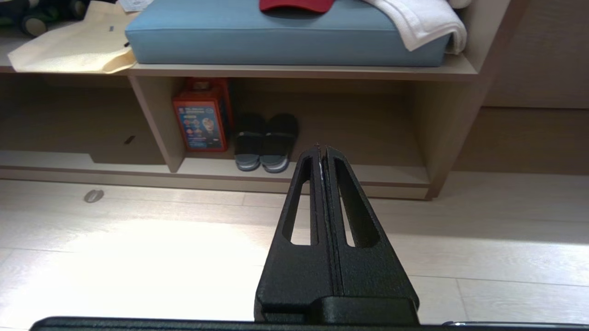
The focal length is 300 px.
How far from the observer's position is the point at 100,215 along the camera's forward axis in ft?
3.05

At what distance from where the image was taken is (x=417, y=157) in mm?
972

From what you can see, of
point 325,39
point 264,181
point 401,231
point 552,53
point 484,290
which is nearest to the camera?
point 325,39

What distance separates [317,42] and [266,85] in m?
0.62

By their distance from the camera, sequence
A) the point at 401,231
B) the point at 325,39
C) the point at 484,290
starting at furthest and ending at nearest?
the point at 401,231, the point at 484,290, the point at 325,39

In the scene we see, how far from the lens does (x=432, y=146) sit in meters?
0.89

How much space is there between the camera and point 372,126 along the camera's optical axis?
109.0cm

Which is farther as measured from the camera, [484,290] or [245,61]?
[484,290]

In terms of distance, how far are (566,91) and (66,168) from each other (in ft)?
6.16

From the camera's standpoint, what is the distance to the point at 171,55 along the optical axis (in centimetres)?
69.1

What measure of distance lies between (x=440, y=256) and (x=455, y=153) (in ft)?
0.92

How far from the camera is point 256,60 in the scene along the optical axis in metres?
0.69

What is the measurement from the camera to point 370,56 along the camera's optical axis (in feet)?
2.16

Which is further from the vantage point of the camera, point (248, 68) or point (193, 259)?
point (193, 259)

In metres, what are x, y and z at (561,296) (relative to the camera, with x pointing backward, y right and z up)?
(-0.729, 0.652, -0.318)

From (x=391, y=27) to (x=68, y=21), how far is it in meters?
0.97

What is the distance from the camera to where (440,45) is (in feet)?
2.08

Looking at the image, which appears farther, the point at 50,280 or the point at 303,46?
the point at 50,280

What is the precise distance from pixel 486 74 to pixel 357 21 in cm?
30.2

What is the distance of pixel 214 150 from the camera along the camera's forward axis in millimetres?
1003

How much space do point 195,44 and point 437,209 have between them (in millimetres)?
815

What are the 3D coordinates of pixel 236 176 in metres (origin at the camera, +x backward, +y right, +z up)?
(-0.937, -0.186, -0.026)

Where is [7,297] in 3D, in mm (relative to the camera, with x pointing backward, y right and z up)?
(-752, -732, -330)
